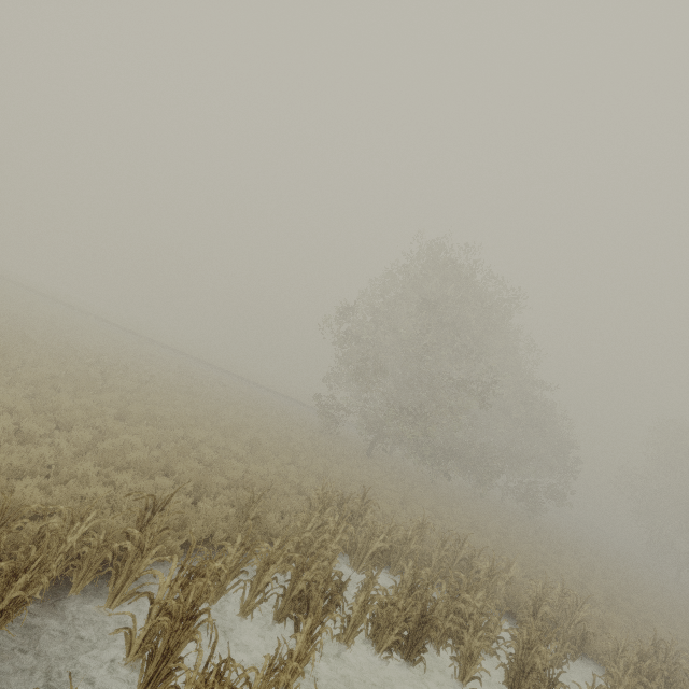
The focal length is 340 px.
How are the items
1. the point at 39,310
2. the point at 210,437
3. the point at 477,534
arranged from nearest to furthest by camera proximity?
1. the point at 210,437
2. the point at 477,534
3. the point at 39,310

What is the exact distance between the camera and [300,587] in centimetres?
672

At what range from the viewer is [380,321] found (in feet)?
84.6

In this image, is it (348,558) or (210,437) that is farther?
(210,437)

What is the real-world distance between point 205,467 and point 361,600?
6433 millimetres

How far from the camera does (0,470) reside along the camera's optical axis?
7.02m

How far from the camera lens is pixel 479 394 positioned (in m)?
22.1

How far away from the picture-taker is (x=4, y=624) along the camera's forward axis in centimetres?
441

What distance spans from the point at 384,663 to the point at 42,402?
12.4 meters

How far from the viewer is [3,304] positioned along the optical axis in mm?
21953

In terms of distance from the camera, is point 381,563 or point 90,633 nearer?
point 90,633

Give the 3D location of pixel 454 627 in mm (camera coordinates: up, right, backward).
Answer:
(-6806, 2658, -8297)

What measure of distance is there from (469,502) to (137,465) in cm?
2623

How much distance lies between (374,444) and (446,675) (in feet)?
60.7

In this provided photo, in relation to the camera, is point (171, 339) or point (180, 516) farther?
point (171, 339)

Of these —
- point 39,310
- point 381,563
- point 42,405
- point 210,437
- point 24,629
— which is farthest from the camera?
point 39,310

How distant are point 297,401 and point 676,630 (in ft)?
110

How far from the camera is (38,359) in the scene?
14.6m

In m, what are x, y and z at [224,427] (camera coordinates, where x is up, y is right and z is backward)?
(-3.95, -5.69, -16.33)

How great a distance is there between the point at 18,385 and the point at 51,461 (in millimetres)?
5519
